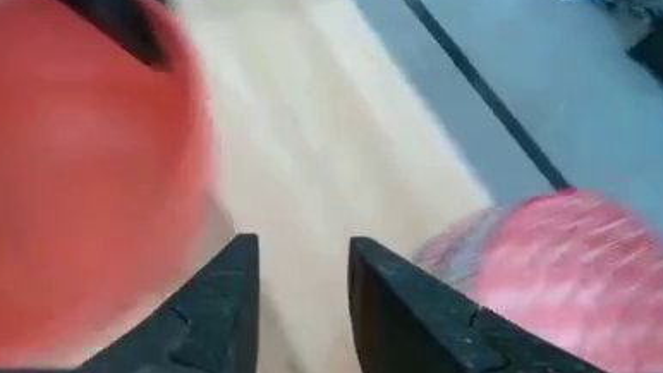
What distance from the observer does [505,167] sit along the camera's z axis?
6.153 feet

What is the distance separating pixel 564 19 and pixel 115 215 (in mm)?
2585

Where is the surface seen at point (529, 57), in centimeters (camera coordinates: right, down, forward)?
(74.4, -49.4, 222.0)

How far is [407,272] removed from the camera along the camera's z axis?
0.089m

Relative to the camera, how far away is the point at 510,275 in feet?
0.802

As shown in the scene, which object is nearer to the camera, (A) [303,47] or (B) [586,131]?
(A) [303,47]

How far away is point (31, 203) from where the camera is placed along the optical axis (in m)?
0.210

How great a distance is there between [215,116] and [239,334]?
324 millimetres

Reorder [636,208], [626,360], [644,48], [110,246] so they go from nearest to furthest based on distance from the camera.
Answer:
1. [110,246]
2. [626,360]
3. [636,208]
4. [644,48]

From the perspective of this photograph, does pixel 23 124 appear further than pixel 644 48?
No

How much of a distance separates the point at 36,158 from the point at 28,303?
6.6cm

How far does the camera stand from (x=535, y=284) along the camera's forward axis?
0.250 metres

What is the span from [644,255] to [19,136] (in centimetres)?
28.4

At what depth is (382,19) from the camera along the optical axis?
6.715 ft

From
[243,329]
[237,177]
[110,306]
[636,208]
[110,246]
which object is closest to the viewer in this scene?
[243,329]

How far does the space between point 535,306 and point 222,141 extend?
0.709ft

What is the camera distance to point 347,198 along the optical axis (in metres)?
0.387

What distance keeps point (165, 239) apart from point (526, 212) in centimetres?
16.3

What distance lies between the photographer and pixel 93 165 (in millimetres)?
216

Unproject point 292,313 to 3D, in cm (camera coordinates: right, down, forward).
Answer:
(-2.4, 7.5, 33.2)

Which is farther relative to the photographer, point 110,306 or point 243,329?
point 110,306

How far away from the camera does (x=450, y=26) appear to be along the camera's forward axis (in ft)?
7.069

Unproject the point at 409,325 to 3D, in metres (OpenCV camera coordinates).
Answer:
(0.010, 0.018, 0.074)
